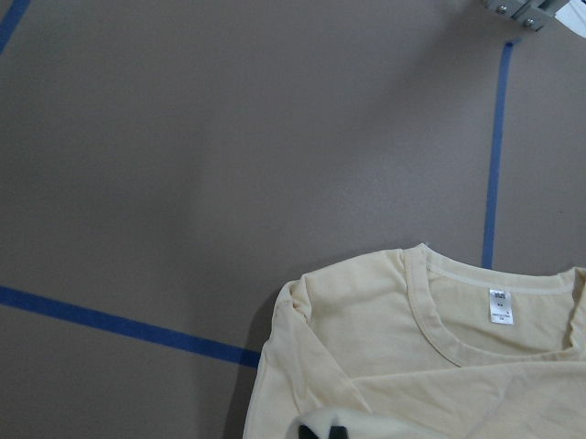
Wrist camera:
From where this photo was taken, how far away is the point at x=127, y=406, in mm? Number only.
257

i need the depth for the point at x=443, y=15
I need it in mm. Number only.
408

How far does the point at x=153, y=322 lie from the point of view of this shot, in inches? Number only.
10.7

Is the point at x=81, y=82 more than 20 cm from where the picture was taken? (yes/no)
Yes

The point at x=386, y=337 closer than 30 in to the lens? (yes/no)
Yes

